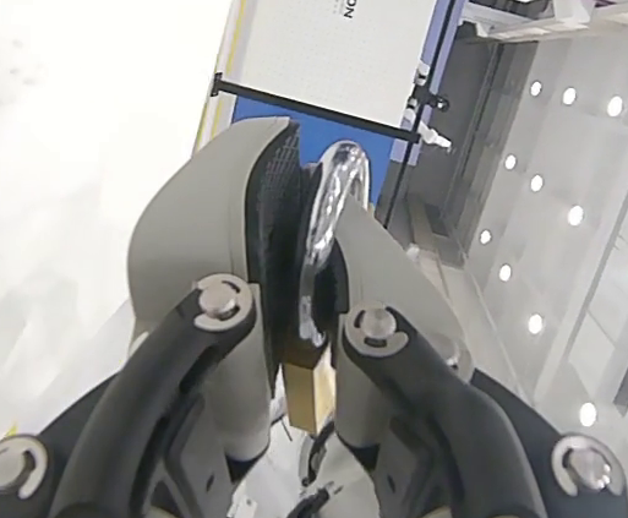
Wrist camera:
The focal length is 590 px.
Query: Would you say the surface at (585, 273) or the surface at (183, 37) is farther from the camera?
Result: surface at (585, 273)
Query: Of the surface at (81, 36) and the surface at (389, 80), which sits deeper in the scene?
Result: surface at (389, 80)
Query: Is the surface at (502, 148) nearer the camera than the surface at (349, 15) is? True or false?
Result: False.
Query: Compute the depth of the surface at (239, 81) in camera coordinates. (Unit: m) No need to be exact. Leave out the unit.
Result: 3.5
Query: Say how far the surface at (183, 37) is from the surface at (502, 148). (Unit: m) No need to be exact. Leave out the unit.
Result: 11.0
